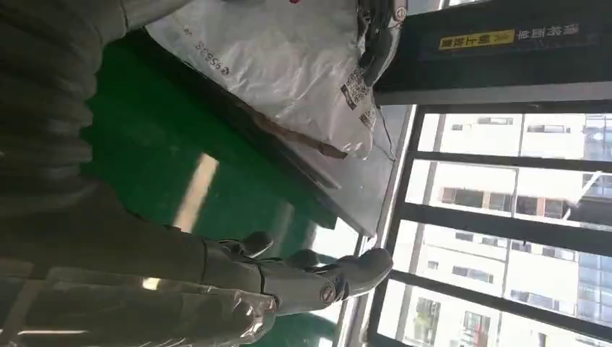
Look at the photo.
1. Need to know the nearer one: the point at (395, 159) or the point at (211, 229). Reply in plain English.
Pretty sure it's the point at (211, 229).
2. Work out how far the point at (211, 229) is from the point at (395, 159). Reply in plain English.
Straight line: 0.510 meters.
